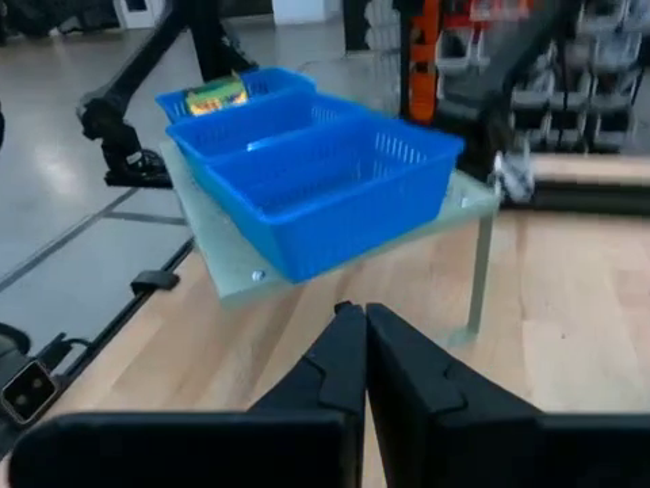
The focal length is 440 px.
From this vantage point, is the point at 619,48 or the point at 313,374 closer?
the point at 313,374

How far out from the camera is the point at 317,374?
0.068 m

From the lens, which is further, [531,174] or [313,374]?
[531,174]

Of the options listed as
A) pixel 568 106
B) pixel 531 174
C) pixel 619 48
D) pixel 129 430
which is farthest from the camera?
pixel 568 106

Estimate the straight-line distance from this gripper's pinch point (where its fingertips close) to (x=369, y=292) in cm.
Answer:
38.8

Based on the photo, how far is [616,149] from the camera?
1.964 m

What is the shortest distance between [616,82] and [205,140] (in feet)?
6.582

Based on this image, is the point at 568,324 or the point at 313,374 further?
the point at 568,324

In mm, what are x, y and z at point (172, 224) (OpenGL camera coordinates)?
(-801, 103, -2280)

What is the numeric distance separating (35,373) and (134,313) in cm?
12.6

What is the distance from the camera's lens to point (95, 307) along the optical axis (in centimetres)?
178.0

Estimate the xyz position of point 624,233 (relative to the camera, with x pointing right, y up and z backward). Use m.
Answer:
(0.367, 0.012, -0.535)

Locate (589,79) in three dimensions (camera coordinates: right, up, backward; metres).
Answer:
(1.114, 0.694, -1.844)

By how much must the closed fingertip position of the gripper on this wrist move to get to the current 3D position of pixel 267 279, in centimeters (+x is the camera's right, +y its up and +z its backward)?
(-4.7, -0.5, -18.1)

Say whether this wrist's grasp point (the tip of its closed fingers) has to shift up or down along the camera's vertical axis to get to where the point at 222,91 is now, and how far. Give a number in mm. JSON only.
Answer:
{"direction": "up", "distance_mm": 190}

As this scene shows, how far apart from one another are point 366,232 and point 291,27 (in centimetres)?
545.0

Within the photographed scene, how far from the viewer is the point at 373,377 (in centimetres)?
8.9

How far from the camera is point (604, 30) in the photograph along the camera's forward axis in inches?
67.15

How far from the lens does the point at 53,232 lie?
234.8cm

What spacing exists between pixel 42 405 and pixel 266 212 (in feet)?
0.929

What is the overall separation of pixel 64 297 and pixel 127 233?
495 millimetres

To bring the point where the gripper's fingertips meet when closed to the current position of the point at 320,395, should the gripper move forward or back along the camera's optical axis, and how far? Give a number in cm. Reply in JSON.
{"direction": "back", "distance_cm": 4.8}

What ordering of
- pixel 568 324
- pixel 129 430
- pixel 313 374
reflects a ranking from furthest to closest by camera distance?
pixel 568 324, pixel 313 374, pixel 129 430

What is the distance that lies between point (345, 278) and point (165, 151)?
0.258 metres

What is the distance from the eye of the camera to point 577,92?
188.7 centimetres

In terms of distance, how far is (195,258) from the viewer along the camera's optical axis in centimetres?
58.4

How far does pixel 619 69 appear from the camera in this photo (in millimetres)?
1766
